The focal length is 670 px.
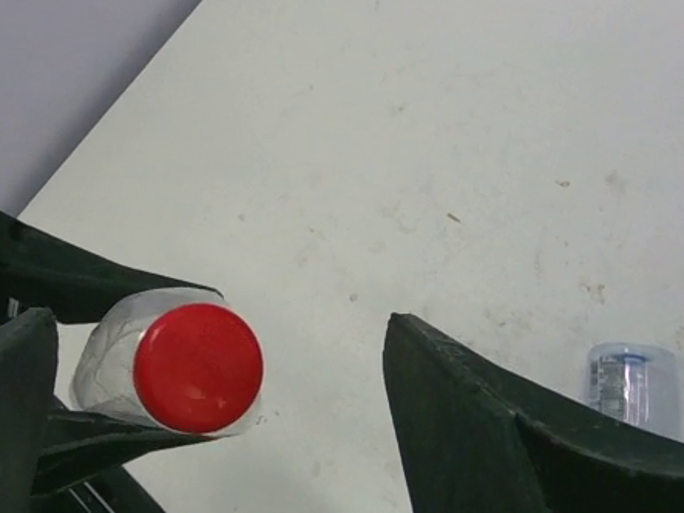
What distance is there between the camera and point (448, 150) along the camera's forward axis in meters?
0.62

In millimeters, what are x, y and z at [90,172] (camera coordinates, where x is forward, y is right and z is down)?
(697, -274, -92)

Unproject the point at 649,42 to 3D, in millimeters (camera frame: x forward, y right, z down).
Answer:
(628, 265, -187)

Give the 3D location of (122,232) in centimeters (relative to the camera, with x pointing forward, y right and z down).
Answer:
(66.0, -22.4, -2.4)

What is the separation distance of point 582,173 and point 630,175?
35mm

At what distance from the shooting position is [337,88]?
0.67 m

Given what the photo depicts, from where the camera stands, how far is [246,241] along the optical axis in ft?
2.06

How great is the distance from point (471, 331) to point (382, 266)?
0.302ft

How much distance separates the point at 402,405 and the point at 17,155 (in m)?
0.65

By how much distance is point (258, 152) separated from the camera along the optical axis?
66.5 centimetres

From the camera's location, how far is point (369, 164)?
634 mm

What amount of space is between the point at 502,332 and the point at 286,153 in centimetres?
26.1

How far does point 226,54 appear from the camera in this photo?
0.72 m

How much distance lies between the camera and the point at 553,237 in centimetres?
57.8

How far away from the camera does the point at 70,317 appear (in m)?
0.25

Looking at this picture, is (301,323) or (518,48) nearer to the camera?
(301,323)

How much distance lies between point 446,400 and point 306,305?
0.49 metres

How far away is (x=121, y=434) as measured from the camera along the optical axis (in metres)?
0.22

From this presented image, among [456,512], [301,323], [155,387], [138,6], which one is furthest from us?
[138,6]

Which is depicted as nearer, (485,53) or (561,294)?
(561,294)

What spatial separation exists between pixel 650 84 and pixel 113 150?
1.694 feet

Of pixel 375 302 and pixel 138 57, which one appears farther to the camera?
pixel 138 57

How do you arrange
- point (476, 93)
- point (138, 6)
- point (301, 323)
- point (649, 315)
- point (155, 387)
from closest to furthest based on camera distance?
point (155, 387) → point (649, 315) → point (301, 323) → point (476, 93) → point (138, 6)
